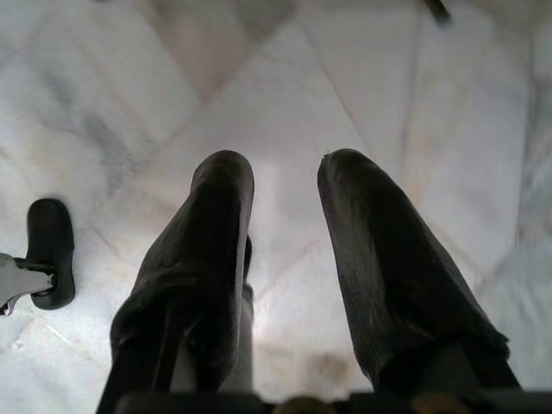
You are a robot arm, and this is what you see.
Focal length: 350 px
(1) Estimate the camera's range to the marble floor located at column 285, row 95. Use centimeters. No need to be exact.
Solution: 64 centimeters
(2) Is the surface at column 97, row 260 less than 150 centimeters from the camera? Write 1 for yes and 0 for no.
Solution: 1
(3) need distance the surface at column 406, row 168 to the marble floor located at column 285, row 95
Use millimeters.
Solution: 274 millimeters
